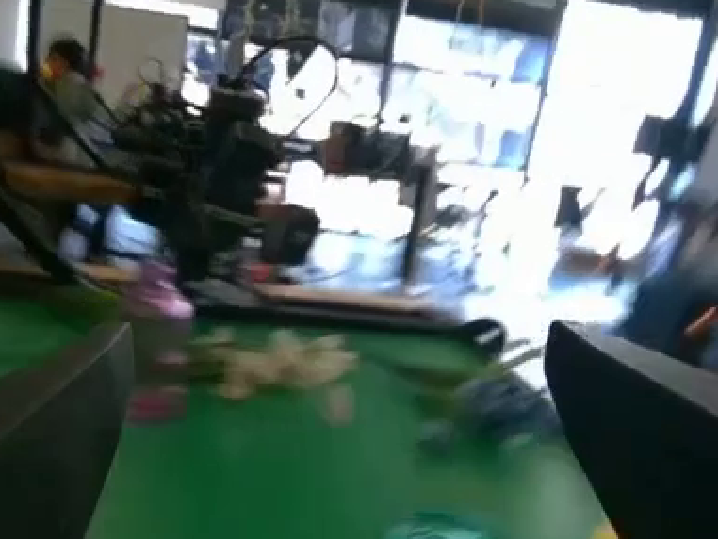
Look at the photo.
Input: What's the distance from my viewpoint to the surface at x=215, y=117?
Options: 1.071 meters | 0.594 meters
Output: 0.594 meters
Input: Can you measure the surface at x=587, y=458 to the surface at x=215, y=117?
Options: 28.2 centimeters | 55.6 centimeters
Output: 55.6 centimeters
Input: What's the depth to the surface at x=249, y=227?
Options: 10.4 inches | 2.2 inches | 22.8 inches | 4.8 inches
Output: 22.8 inches
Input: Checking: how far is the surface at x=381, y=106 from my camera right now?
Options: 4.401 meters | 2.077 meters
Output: 4.401 meters
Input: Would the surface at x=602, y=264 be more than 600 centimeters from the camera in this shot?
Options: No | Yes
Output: No
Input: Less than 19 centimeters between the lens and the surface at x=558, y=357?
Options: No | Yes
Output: Yes
